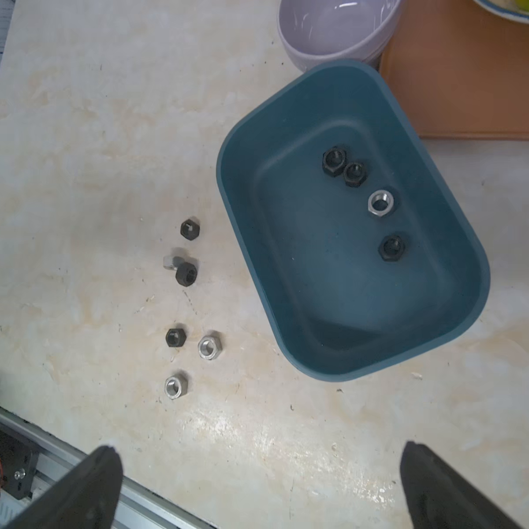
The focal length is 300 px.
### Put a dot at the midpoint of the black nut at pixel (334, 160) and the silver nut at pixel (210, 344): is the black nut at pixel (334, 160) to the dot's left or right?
right

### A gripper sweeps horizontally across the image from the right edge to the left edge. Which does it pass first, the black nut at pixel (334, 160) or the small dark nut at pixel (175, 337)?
the black nut

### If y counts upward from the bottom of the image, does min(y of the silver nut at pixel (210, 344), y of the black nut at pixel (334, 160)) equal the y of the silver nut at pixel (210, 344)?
yes

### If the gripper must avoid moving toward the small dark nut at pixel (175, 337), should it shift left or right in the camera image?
right

